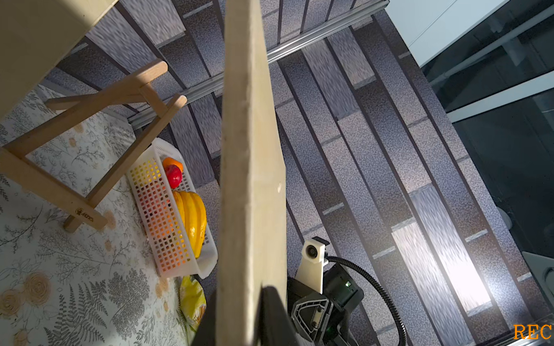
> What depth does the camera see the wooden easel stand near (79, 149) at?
0.514m
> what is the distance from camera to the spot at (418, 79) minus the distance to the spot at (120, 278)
0.429m
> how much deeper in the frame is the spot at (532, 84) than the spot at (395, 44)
0.839m
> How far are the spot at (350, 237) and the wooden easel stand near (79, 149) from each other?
0.771m
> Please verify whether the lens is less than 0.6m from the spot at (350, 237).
no
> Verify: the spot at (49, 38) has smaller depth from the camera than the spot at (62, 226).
yes
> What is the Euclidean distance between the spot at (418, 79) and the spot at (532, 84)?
1.336m
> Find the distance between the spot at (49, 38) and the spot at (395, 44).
0.991m
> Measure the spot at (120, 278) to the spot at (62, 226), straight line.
0.155m
